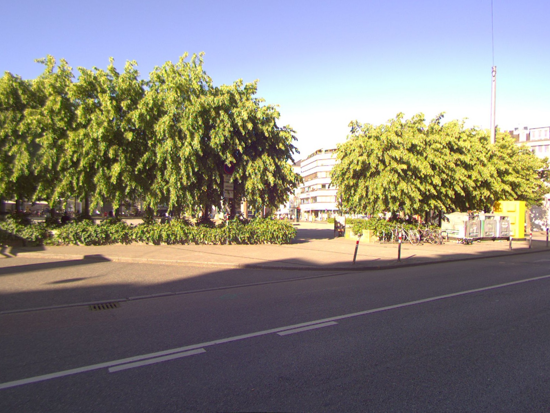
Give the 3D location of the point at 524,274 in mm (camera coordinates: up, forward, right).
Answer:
(-1657, 8863, 6314)

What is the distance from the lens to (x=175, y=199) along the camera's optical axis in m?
14.7

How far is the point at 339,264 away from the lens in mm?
10193

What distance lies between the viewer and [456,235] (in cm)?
1951

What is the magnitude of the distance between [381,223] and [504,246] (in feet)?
18.2

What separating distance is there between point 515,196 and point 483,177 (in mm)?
5408

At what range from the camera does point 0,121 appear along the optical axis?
12.4 meters

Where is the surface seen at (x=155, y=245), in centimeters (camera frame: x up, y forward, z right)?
(-150, 1333, -479)

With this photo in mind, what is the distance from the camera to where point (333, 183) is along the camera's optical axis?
67.7ft

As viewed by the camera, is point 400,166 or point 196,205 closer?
point 196,205

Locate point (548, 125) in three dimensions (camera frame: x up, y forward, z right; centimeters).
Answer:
(1676, 7551, 5849)

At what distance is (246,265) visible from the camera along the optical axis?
392 inches

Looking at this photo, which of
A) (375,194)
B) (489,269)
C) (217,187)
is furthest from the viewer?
(375,194)

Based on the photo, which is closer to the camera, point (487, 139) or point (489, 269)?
point (489, 269)

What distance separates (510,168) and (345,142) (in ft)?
40.5

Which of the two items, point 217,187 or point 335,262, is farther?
point 217,187

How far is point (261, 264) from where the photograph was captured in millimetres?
9998

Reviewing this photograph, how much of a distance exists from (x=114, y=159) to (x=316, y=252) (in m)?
8.80

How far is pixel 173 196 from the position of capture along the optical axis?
13286 millimetres

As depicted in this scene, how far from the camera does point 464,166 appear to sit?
825 inches

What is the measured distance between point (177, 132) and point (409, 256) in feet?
34.1

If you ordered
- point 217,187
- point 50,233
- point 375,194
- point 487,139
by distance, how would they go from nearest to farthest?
point 50,233, point 217,187, point 375,194, point 487,139

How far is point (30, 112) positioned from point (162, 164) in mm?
5116
